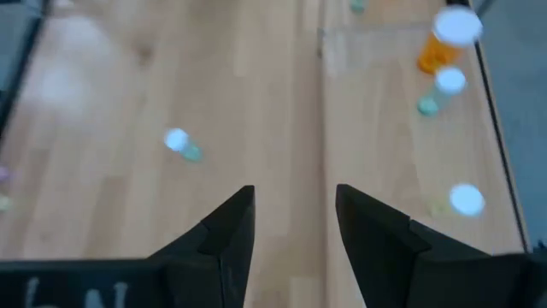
Q1. Compare the depth of point <463, 89> and point <236, 33>. Which is farther?
A1. Point <236, 33>

Q2. Compare the depth of point <302, 205> and point <512, 70>. Which is farther?
A2. Point <512, 70>

Q3. Compare the depth of point <167, 105> and point <333, 120>. Which is farther?
A3. Point <167, 105>

Q4. If I'm looking through this camera, how far away is point <255, 28>?
A4. Approximately 45.5 centimeters

Q5. I'd like to know the distance between point <236, 33> and point <255, 28>.
A5. Approximately 3.4 centimeters

